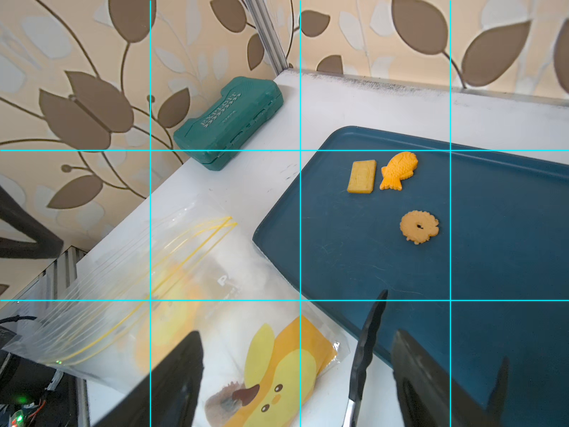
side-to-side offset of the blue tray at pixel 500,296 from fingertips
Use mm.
right by 194
